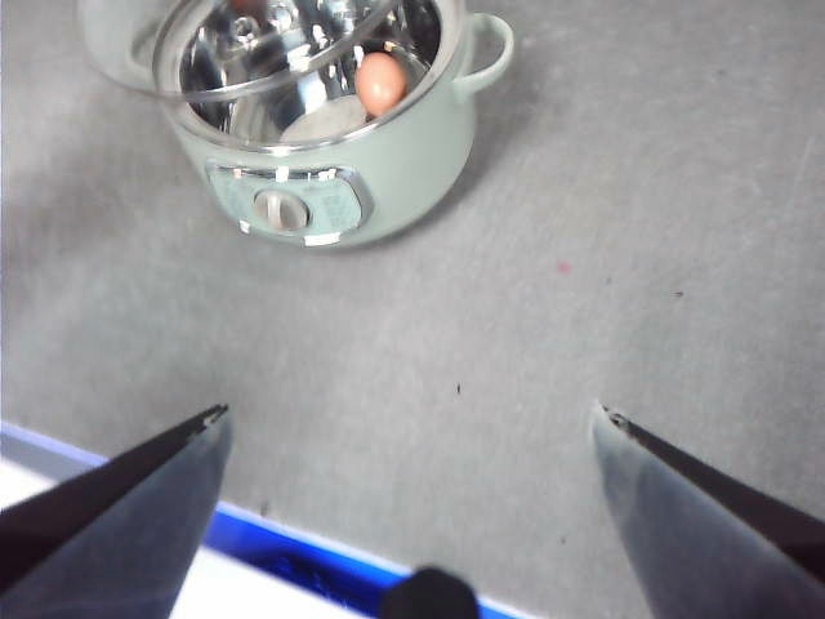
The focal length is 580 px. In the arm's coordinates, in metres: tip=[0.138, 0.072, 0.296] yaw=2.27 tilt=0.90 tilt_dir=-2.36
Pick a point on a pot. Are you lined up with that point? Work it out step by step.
Pot: at (334, 143)
Where the gripper would land if it went straight down: (465, 567)
Offset right in the picture ≈ -0.073 m
Offset up in the picture ≈ 0.241 m
Picture right, in the arm's axes = (cos(yaw), sin(yaw)) = (cos(2.27), sin(2.27)) = (-0.644, 0.765)
Picture up, in the arm's axes = (-sin(yaw), cos(yaw)) = (-0.765, -0.644)
Move = offset right * picture right + offset up * picture up = -0.073 * (-0.644, 0.765) + 0.241 * (-0.765, -0.644) = (-0.137, -0.211) m
Goal = tip + move = (0.138, 0.072) + (-0.137, -0.211) = (0.001, -0.139) m
Length of the move = sqrt((-0.137)^2 + (-0.211)^2) = 0.252 m
Lined up (within 0.02 m)? 0.252 >= 0.02, so no
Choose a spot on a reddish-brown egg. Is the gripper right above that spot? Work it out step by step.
Reddish-brown egg: at (380, 81)
Where the gripper would land if it went straight down: (465, 567)
Offset right in the picture ≈ -0.054 m
Offset up in the picture ≈ 0.348 m
Picture right, in the arm's axes = (cos(yaw), sin(yaw)) = (cos(2.27), sin(2.27)) = (-0.644, 0.765)
Picture up, in the arm's axes = (-sin(yaw), cos(yaw)) = (-0.765, -0.644)
Move = offset right * picture right + offset up * picture up = -0.054 * (-0.644, 0.765) + 0.348 * (-0.765, -0.644) = (-0.231, -0.265) m
Goal = tip + move = (0.138, 0.072) + (-0.231, -0.265) = (-0.093, -0.193) m
Length of the move = sqrt((-0.231)^2 + (-0.265)^2) = 0.352 m
Lined up (within 0.02 m)? 0.352 >= 0.02, so no
